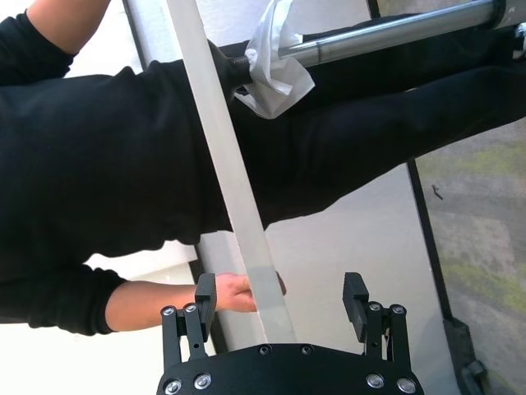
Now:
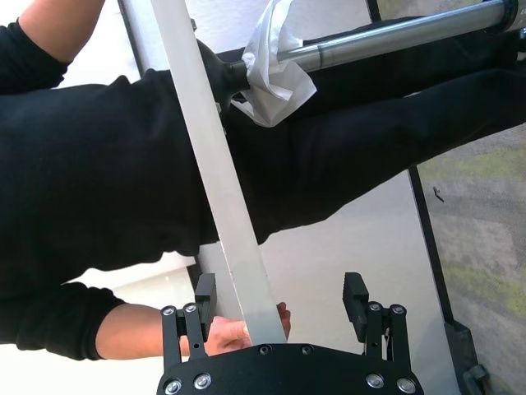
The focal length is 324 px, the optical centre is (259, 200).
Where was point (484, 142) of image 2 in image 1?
[482, 140]
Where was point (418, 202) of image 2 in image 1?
[417, 199]
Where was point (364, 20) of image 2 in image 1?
[363, 19]
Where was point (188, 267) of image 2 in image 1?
[189, 262]
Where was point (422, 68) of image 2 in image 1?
[419, 66]
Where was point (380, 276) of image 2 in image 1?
[379, 273]
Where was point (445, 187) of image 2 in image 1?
[443, 184]
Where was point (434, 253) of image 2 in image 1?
[433, 250]
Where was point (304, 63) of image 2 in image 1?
[303, 59]
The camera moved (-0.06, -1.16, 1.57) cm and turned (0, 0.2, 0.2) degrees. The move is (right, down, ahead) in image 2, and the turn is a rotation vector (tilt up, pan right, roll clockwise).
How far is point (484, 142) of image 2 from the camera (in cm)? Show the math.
Match in image 1: (482, 140)
Lens distortion: small
Corrected for the turn = (482, 140) rotated by (0, -0.2, -0.2) degrees = (480, 139)
Parallax in x = 480 - 484 = -4 px, too small to triangulate
Depth by eye ~ 97.9 cm
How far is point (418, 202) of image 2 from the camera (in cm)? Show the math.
Match in image 1: (417, 199)
Lens distortion: small
Corrected for the turn = (417, 199) rotated by (0, -0.2, -0.2) degrees = (416, 198)
Parallax in y = 198 - 202 = -4 px, too small to triangulate
Depth by eye ~ 138.2 cm
